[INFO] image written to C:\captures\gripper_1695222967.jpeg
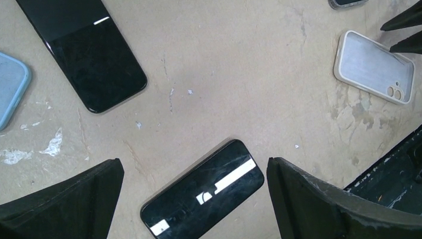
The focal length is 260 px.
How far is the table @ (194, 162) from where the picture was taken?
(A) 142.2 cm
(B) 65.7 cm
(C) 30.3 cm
C
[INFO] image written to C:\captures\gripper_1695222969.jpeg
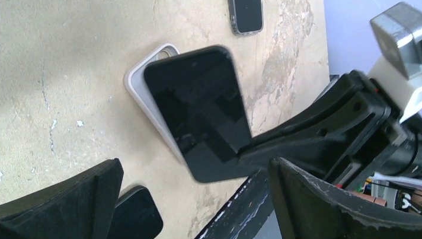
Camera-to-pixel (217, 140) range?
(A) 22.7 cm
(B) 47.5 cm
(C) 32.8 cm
A
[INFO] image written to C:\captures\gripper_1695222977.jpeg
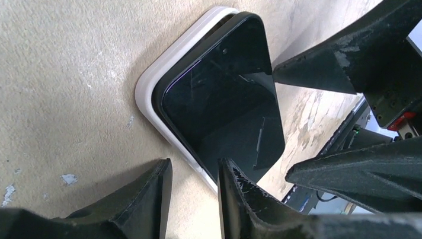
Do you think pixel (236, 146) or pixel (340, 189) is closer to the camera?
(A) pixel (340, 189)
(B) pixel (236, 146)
A
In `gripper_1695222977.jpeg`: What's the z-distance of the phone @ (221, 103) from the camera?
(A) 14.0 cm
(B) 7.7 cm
A
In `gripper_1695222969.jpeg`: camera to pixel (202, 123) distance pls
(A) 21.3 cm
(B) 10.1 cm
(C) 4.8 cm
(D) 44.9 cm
A
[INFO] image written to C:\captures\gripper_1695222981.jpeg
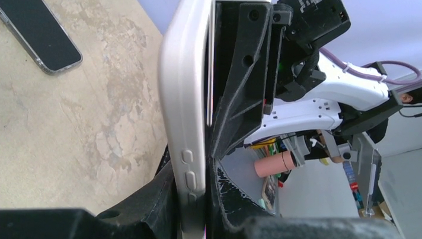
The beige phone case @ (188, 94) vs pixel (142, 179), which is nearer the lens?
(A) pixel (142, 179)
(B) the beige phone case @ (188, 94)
B
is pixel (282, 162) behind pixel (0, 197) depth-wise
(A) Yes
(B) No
A
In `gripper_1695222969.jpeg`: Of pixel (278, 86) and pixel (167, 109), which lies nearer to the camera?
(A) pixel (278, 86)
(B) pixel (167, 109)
B
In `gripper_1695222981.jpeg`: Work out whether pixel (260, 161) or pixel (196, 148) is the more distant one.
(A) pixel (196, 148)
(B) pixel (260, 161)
B
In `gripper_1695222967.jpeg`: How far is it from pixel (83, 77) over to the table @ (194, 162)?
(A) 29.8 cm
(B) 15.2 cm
B
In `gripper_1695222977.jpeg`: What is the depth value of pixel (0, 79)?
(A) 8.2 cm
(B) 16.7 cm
A
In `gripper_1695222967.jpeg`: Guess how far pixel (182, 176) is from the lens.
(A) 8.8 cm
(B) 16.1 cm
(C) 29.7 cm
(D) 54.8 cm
C
